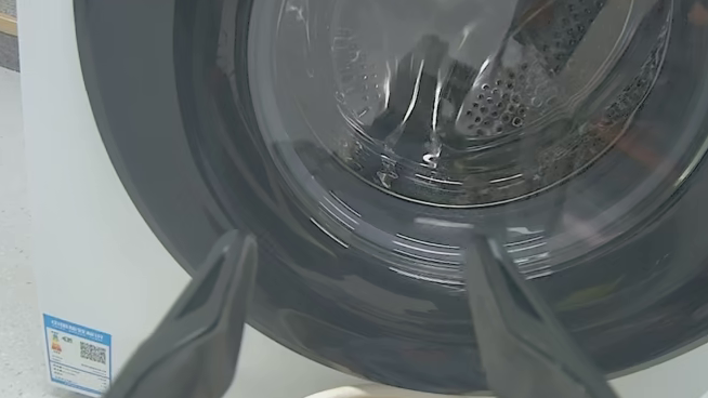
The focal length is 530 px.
Can you measure the point at 117,47 to the white washing machine at 55,137 in m? No need to be exact. Answer in JSON.
Answer: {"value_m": 0.11}
What's the depth to the white washing machine at 55,137 in m? No need to be exact. Answer in JSON.
Answer: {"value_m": 0.36}
At what distance from the camera does the door at 142,83 appear in m? No need to be exact. Answer in JSON.
Answer: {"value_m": 0.30}
For this image, determine the depth of the point at 117,47. Report lengths in m. No need to be exact. Answer in JSON.
Answer: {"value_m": 0.28}
What is the distance between the camera and the point at 109,241 in m? No need to be exact. Answer in JSON.
Answer: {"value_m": 0.41}
Please determine whether the point at 199,172 is closer to the camera than the point at 379,310. Answer in JSON.
Answer: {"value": true}
